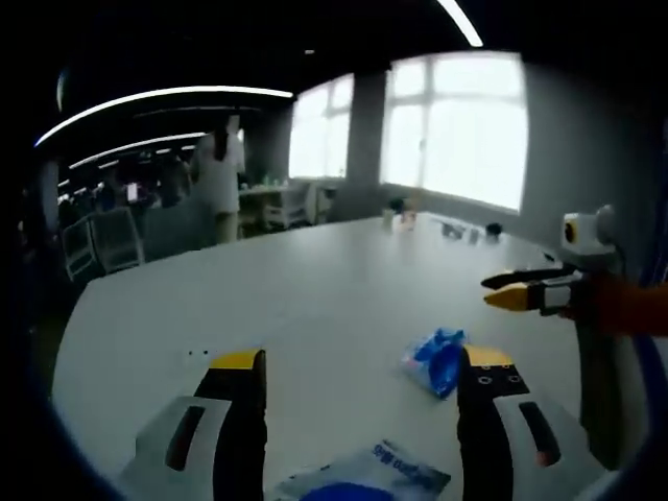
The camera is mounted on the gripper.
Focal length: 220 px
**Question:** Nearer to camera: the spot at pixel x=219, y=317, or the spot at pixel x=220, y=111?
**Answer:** spot at pixel x=219, y=317

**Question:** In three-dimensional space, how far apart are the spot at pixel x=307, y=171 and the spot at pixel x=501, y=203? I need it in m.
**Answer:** 3.16

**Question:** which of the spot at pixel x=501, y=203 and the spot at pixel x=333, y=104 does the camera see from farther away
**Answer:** spot at pixel x=333, y=104

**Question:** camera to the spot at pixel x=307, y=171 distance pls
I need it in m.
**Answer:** 3.71

